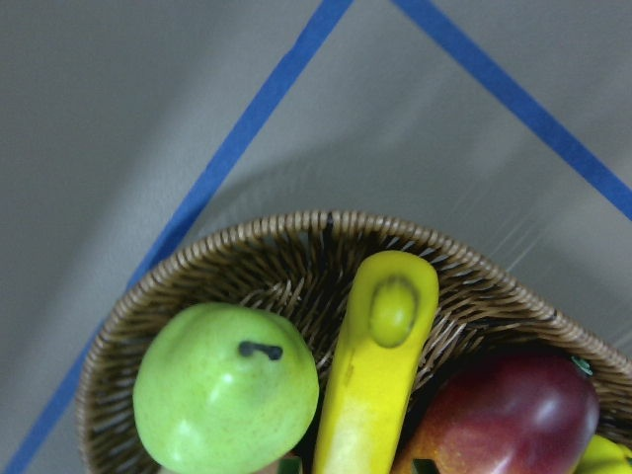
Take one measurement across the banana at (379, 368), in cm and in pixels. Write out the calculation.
Physical size: about 3.2 cm
Opposite edges: (334, 356), (413, 377)
Apparent size = sqrt((413 - 334)^2 + (377 - 356)^2) = 82 px
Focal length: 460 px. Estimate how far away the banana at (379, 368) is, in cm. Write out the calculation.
Depth = focal length * physical size / apparent size = 460 * 3.2 / 82 = 18.0 cm
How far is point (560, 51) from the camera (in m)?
0.192
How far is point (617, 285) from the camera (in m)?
0.232
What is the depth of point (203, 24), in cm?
18.7
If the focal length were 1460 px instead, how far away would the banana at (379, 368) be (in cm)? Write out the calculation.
Depth = focal length * physical size / apparent size = 1460 * 3.2 / 82 = 57.0 cm
